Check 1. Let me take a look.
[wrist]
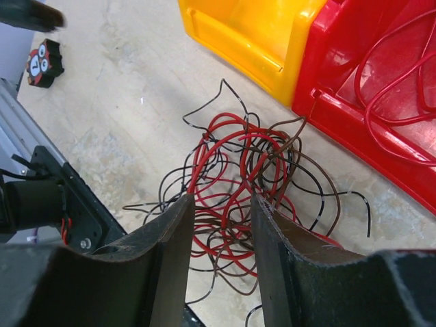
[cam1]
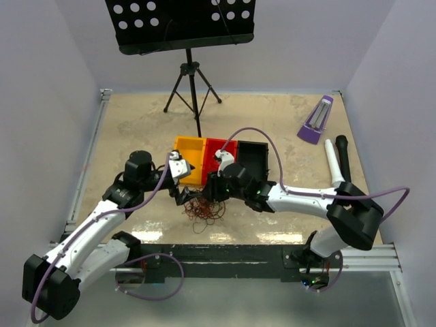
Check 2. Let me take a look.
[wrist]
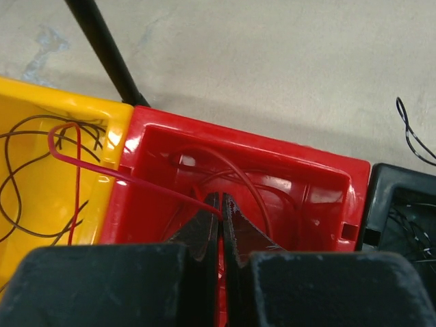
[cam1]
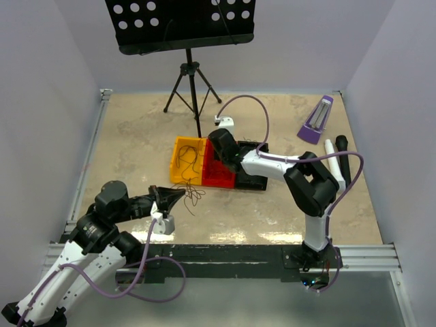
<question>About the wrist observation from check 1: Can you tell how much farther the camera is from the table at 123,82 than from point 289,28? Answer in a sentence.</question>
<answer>From the viewpoint, the table at 123,82 is farther than point 289,28 by approximately 11.2 centimetres.</answer>
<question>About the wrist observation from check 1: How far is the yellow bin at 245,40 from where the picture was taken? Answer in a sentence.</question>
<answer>The distance from the camera to the yellow bin at 245,40 is 18.9 centimetres.</answer>
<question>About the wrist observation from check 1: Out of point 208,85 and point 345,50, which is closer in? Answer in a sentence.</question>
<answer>The nearer to the camera, of point 208,85 and point 345,50, is point 345,50.</answer>
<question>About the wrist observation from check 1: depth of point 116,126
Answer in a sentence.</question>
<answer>The camera is separated from point 116,126 by 33.1 centimetres.</answer>
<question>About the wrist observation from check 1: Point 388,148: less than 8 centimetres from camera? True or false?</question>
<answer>false</answer>
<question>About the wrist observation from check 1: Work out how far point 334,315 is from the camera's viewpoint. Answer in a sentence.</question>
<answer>The depth of point 334,315 is 4.5 centimetres.</answer>
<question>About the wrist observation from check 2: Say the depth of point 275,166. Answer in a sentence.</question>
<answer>The z-distance from the camera to point 275,166 is 14.7 centimetres.</answer>
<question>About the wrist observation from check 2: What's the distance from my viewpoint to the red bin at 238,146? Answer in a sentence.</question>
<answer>The range from the camera to the red bin at 238,146 is 13.1 centimetres.</answer>
